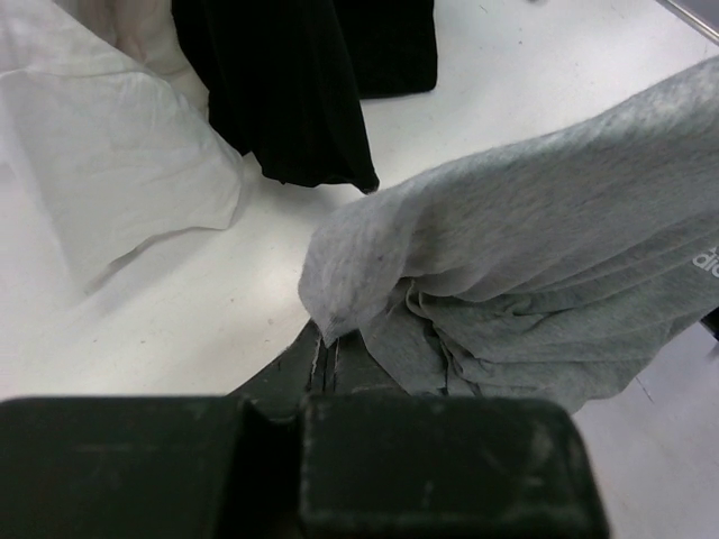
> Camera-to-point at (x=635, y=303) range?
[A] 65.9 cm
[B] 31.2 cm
[B]
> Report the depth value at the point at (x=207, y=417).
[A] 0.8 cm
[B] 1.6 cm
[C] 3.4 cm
[C]
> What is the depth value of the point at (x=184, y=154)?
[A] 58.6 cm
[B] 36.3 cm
[B]
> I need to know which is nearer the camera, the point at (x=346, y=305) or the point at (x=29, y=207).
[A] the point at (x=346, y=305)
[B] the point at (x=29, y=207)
[A]
